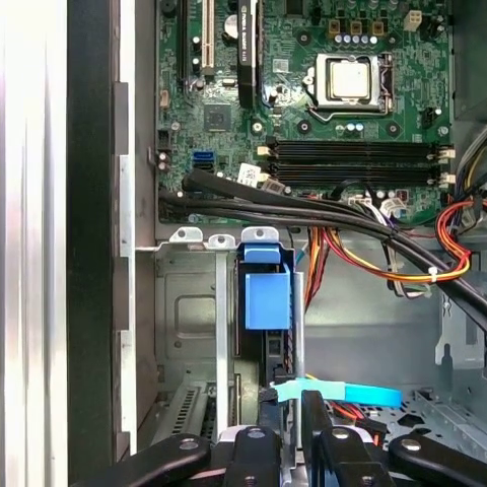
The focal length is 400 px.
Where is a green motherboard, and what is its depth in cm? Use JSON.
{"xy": [202, 119], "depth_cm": 32.7}
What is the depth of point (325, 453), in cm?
10.0
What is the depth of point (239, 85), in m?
0.270
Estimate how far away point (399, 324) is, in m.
0.353
